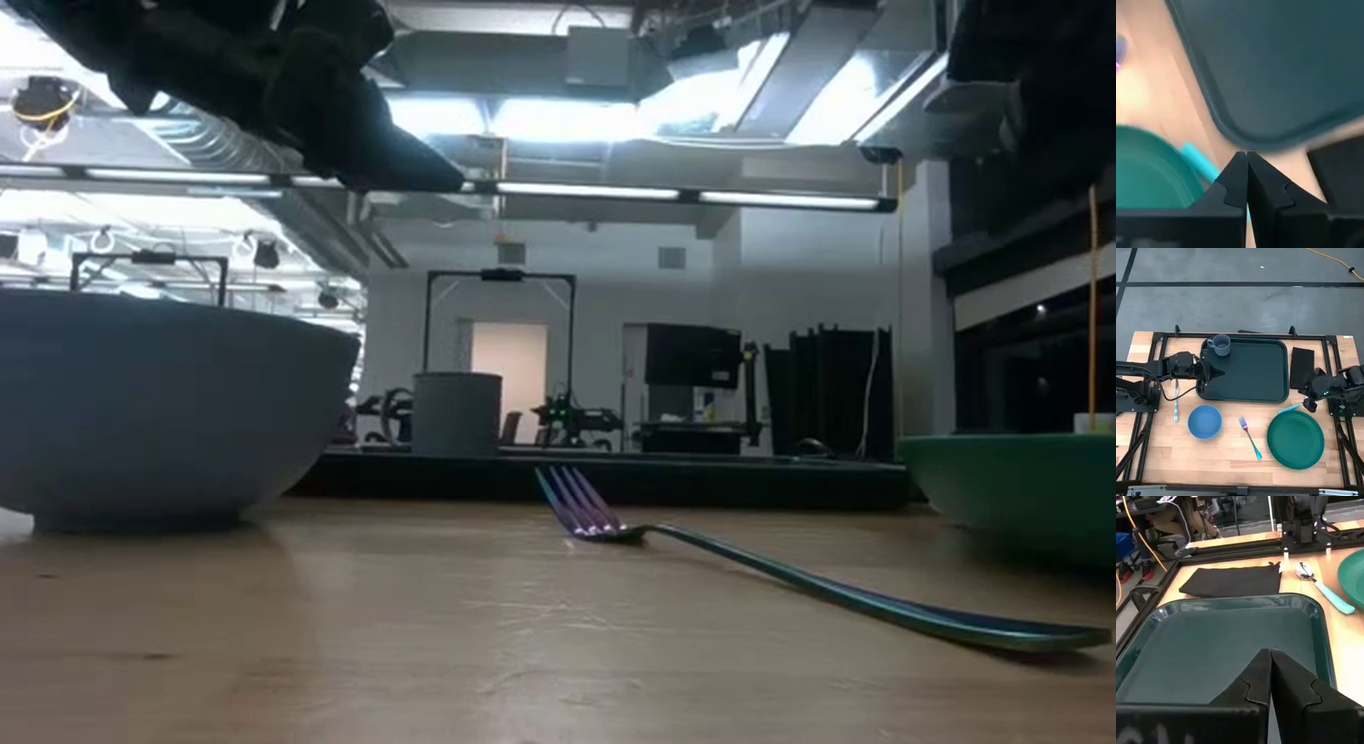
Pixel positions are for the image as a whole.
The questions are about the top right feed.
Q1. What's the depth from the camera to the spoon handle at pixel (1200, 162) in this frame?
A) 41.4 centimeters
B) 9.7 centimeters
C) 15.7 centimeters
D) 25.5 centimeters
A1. D

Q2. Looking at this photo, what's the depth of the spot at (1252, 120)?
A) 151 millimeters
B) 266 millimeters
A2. B

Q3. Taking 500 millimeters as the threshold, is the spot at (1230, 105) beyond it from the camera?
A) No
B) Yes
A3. A

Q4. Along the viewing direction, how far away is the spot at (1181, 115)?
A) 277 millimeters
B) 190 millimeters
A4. A

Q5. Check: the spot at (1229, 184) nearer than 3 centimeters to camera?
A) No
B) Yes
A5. A

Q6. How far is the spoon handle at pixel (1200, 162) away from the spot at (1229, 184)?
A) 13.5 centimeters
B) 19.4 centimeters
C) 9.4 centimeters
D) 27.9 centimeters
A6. B

